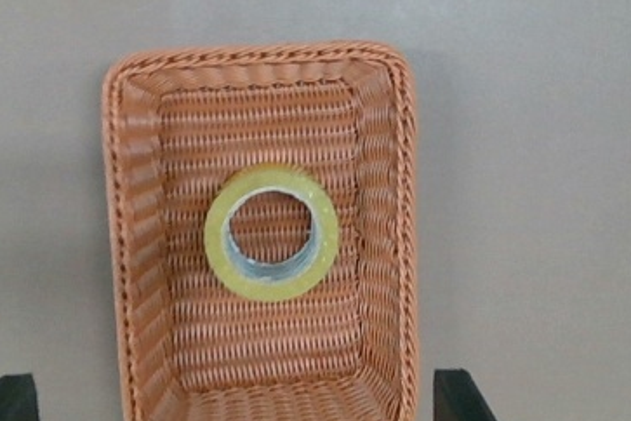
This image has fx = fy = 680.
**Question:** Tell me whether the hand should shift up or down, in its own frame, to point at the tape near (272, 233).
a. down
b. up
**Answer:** a

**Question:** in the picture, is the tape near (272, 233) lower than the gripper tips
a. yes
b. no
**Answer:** b

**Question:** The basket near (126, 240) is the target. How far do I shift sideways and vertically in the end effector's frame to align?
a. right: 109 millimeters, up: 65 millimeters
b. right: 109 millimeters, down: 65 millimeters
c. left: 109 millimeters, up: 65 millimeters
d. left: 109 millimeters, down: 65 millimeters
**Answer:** d

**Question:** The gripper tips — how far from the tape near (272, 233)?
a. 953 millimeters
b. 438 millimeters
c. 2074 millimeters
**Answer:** b

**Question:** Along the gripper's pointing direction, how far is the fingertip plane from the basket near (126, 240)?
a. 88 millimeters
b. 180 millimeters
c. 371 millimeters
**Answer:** c

